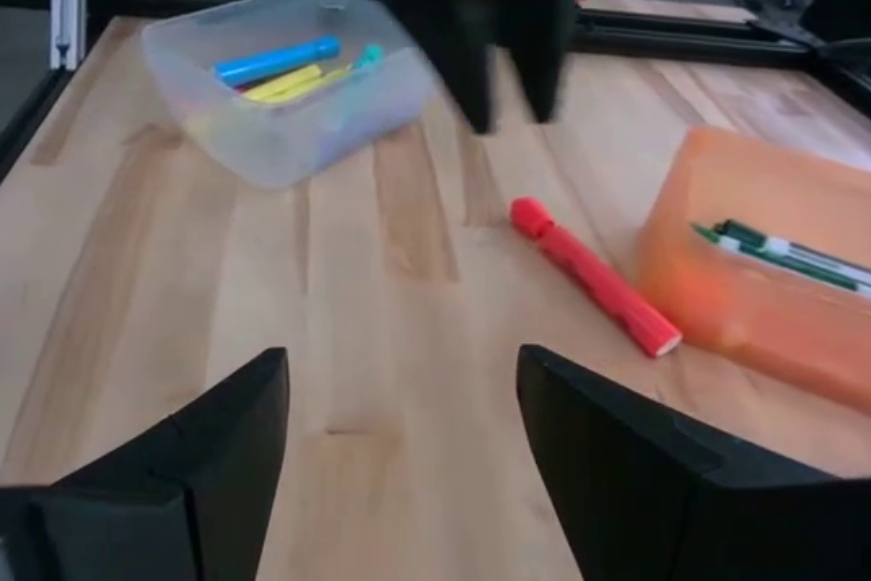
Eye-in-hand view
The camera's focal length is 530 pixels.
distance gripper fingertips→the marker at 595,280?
222 millimeters

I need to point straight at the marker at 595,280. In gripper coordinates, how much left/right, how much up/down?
118 millimeters to the right / 45 millimeters down

